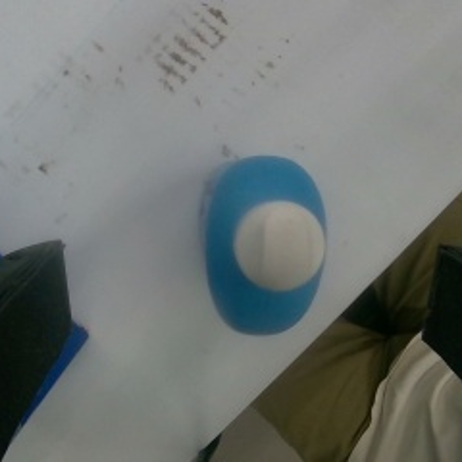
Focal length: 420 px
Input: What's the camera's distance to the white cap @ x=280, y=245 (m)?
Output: 0.144 m
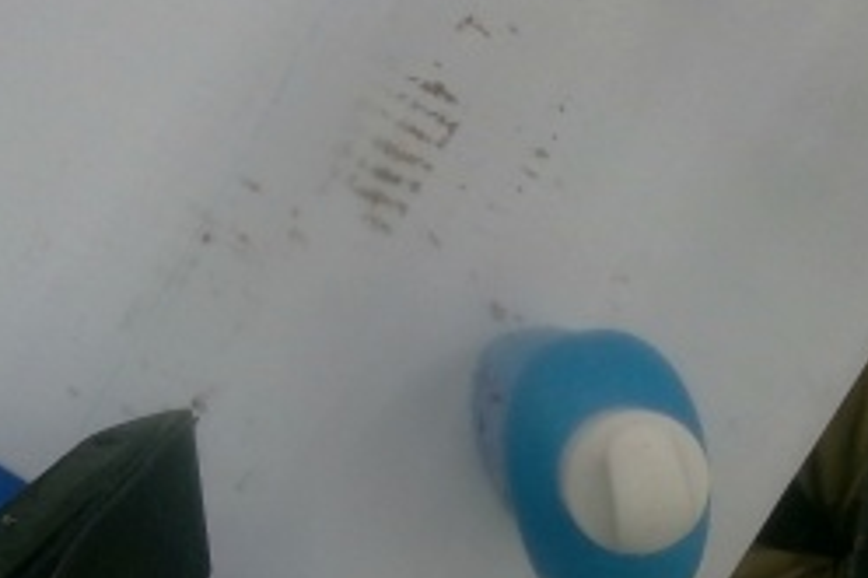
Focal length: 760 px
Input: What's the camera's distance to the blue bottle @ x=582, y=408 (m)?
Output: 0.181 m
